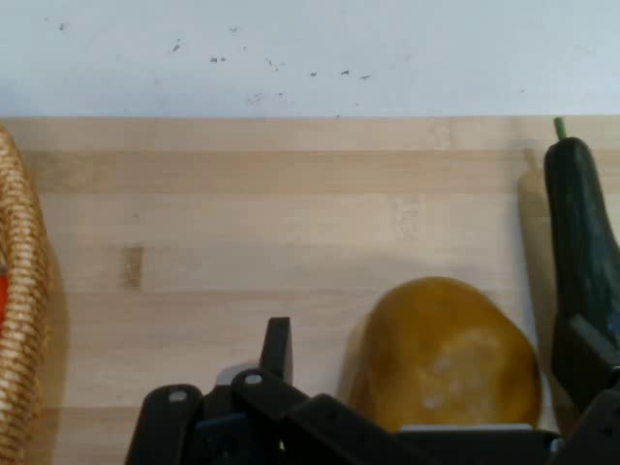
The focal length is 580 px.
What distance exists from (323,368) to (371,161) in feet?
0.336

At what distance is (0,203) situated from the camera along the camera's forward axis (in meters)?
0.181

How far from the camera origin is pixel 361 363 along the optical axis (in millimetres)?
207

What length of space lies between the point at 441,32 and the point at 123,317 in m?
0.227

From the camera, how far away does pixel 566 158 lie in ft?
0.811

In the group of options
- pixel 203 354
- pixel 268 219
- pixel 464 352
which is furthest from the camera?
pixel 268 219

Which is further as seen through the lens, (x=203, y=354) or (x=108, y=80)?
(x=108, y=80)

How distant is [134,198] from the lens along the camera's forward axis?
0.270m

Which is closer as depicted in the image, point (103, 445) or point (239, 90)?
point (103, 445)

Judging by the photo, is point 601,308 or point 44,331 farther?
point 601,308

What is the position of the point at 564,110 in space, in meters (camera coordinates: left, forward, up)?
(-0.130, 0.304, 0.062)

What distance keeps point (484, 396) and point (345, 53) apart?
0.691 ft

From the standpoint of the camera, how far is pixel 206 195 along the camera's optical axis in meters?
0.271

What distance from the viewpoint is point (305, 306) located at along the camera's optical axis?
24.8cm

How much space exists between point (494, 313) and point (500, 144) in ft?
0.389

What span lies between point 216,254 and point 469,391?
0.126 metres

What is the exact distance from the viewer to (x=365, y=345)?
20.6cm

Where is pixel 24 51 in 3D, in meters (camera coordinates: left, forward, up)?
(0.155, 0.320, 0.098)

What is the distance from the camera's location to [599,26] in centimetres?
33.0

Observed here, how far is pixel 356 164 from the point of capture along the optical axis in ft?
0.917

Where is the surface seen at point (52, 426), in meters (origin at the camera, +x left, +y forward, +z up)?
(0.098, 0.225, -0.074)

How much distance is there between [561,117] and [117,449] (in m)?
0.244

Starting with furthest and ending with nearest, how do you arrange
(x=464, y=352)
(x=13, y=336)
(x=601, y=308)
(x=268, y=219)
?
(x=268, y=219), (x=601, y=308), (x=464, y=352), (x=13, y=336)
